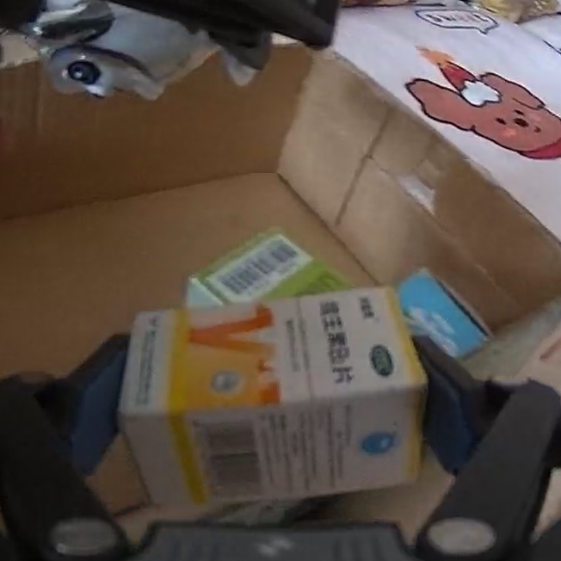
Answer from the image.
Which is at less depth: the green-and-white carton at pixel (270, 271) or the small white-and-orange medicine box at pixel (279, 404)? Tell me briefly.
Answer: That would be the small white-and-orange medicine box.
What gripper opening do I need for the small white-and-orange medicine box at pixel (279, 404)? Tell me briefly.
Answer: Something like 5 centimetres.
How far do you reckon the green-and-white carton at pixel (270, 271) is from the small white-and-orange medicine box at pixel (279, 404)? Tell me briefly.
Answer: Around 11 centimetres, point to point.
